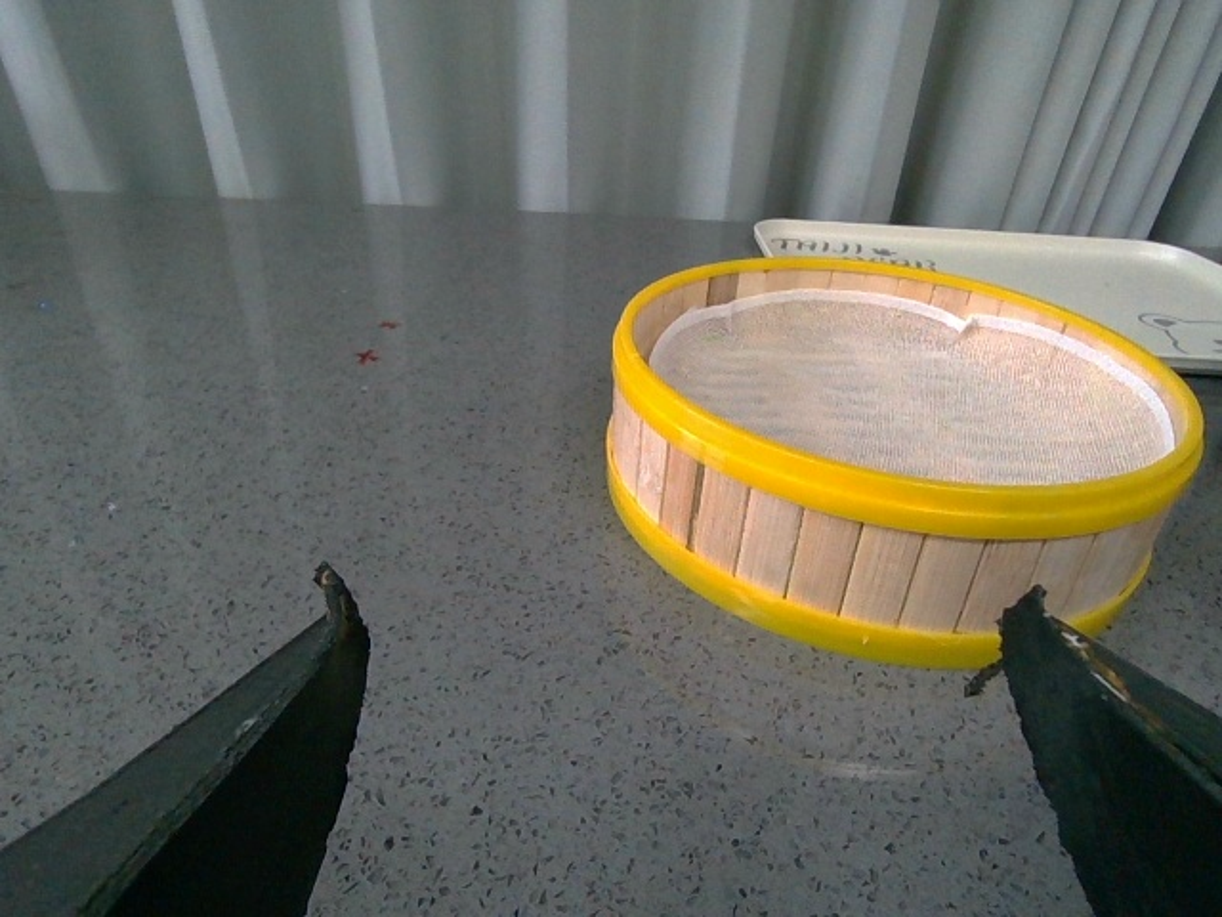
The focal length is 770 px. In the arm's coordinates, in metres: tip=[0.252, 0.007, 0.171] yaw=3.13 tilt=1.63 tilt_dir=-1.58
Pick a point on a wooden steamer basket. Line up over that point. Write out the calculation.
Wooden steamer basket: at (837, 554)
Where the gripper would land: below the image
Gap right in the image ≈ 0.059 m
Gap up in the image ≈ 0.108 m
Image right, in the arm's axes = (cos(yaw), sin(yaw)) = (cos(3.13), sin(3.13)) = (-1.000, 0.012)
Image up, in the arm's axes = (-sin(yaw), cos(yaw)) = (-0.012, -1.000)
Move = gap right × image right + gap up × image up = 0.059 × (-1.000, 0.012) + 0.108 × (-0.012, -1.000) = (-0.060, -0.107) m
New position = tip + move = (0.252, 0.007) + (-0.060, -0.107) = (0.192, -0.100) m
Distance to move = √((-0.060)² + (-0.107)²) = 0.123 m
Already lined up (within 0.02 m)? 0.123 ≥ 0.02, so no
